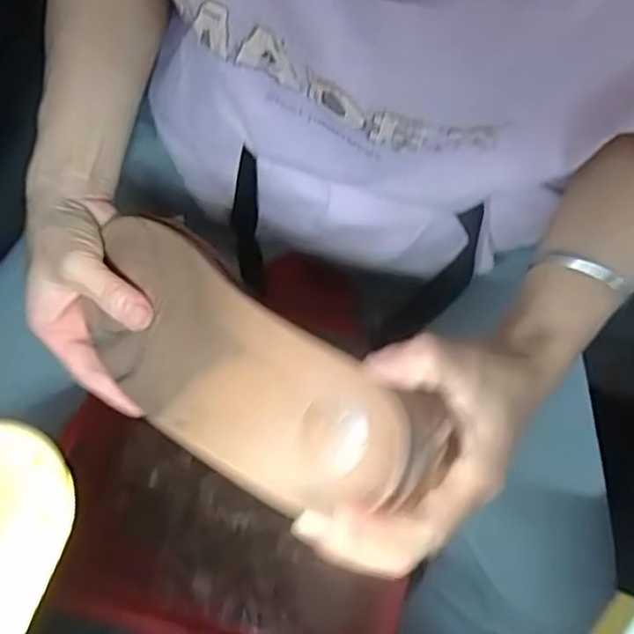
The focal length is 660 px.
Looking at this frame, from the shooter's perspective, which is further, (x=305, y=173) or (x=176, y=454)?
(x=176, y=454)

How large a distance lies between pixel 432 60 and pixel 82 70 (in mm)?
257

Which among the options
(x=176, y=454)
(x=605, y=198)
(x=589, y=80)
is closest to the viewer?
(x=589, y=80)

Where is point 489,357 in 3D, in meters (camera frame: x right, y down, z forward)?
(0.079, 0.018, 0.303)

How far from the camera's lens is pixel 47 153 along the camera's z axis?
417 mm

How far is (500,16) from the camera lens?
0.823 feet

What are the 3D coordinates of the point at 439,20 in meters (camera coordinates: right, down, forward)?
(0.049, -0.119, 0.264)

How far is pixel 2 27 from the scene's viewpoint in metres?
1.01

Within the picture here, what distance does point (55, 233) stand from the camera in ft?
1.29

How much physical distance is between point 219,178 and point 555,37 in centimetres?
31.2

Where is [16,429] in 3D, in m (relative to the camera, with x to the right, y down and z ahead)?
(-0.067, 0.025, 0.147)

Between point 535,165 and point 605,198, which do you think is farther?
point 605,198

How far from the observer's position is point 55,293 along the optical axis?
15.60 inches

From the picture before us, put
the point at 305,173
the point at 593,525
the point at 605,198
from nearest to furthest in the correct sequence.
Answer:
the point at 605,198 < the point at 305,173 < the point at 593,525

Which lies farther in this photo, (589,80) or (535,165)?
(535,165)

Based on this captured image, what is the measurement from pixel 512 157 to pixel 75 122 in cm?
27.5

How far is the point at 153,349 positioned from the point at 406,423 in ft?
0.55

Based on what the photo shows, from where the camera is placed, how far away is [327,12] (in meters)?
0.29

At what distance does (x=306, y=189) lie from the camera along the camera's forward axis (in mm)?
459

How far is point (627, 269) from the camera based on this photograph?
14.87 inches

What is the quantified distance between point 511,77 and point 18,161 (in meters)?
1.06

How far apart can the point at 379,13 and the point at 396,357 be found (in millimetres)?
145

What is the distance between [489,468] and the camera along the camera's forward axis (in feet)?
0.98
